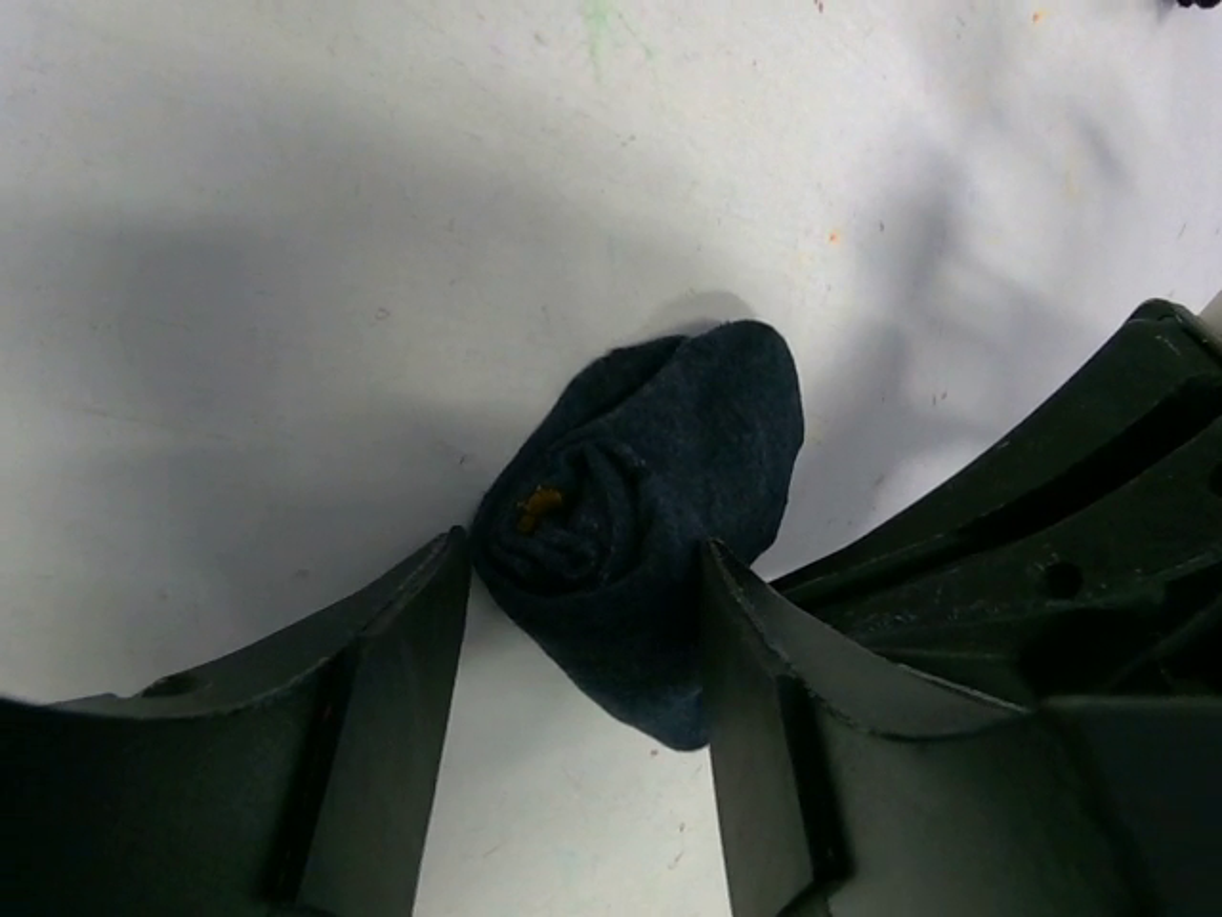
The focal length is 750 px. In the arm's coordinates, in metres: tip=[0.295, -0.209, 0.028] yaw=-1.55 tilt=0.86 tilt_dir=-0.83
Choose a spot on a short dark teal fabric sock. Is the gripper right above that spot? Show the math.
Short dark teal fabric sock: pixel (663, 449)
Spot straight below the gripper: (578, 552)
Offset right in the image ≈ 0.024 m
Offset up in the image ≈ 0.016 m
Image right, in the arm's axes = (cos(yaw), sin(yaw)) = (cos(-1.55), sin(-1.55)) = (0.021, -1.000)
Image up, in the arm's axes = (-sin(yaw), cos(yaw)) = (1.000, 0.021)
Move = offset right * image right + offset up * image up = 0.024 * (0.021, -1.000) + 0.016 * (1.000, 0.021) = (0.017, -0.024) m
New position = tip + move = (0.295, -0.209) + (0.017, -0.024) = (0.312, -0.233) m
Length of the move = sqrt(0.017^2 + (-0.024)^2) = 0.029 m
Lined up (within 0.02 m)? 0.029 >= 0.02, so no
